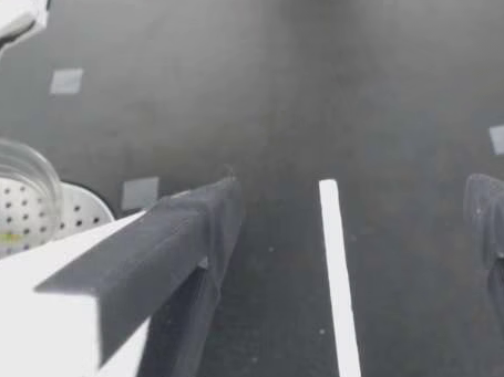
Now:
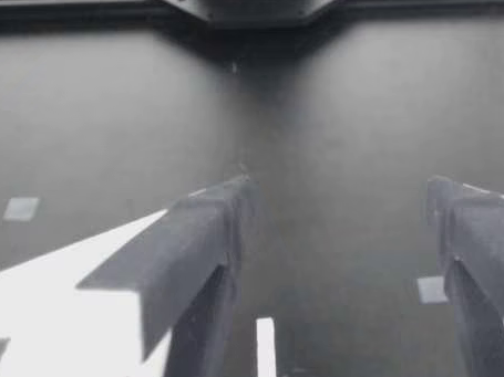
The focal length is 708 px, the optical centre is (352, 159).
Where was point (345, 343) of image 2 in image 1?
[414, 200]
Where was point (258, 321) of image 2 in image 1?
[321, 182]
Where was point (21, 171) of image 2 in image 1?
[62, 41]
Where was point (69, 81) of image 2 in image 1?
out of view
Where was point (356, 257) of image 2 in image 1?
[421, 107]
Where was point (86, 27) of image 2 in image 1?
out of view
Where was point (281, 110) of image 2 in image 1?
out of view
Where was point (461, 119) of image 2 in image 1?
out of view
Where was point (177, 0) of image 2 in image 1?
out of view
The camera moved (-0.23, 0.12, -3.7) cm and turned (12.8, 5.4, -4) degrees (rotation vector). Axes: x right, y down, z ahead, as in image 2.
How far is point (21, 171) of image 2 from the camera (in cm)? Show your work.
Match in image 1: (62, 41)
Lens distortion: small
Corrected for the turn = (62, 41) rotated by (-12.8, -5.4, 4) degrees = (-10, 176)
Disparity in x = -10 - 21 = -31 px
Pixels from centre = -10 - 352 = -362 px
Depth = (focal length * move right - pixels from centre * move ahead) / disparity = (708 * (-0.23) - (-362) * (-3.7)) / (-31) = (-162.84 - 1339.4) / (-31) = -1502.24 / (-31) = 48.5 cm
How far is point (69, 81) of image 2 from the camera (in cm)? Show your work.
Match in image 1: out of view, so can't triangulate
Estimated depth ~ 55.1 cm
